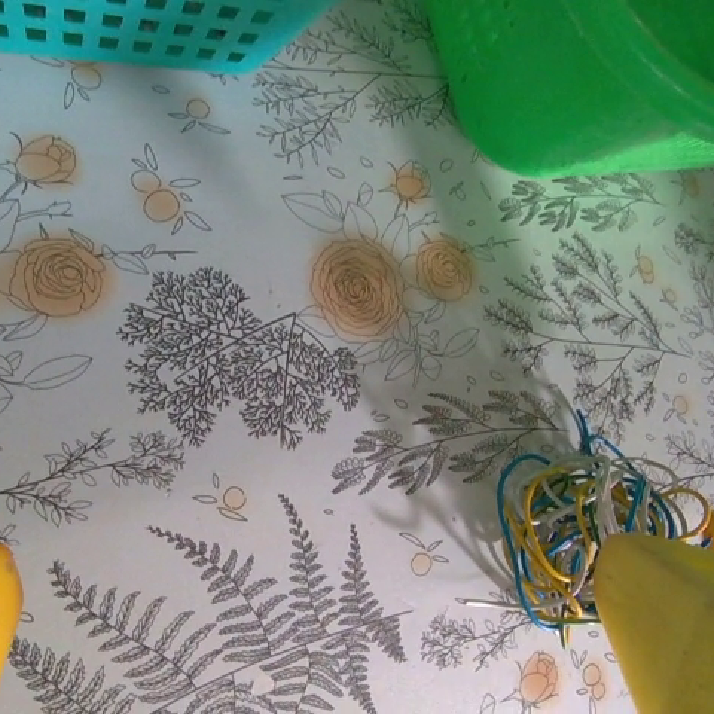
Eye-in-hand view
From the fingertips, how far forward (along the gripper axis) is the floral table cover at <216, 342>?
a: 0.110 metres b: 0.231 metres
a
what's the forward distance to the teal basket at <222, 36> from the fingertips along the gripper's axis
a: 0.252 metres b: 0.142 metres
b
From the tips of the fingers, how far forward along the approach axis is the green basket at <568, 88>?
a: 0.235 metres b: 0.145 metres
b
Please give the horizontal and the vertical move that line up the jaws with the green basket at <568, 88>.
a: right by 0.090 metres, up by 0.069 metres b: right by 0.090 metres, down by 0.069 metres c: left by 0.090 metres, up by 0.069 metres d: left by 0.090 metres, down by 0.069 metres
a
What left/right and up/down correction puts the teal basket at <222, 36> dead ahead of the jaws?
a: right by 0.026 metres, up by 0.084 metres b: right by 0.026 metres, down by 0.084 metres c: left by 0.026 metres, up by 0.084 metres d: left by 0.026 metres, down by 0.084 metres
c
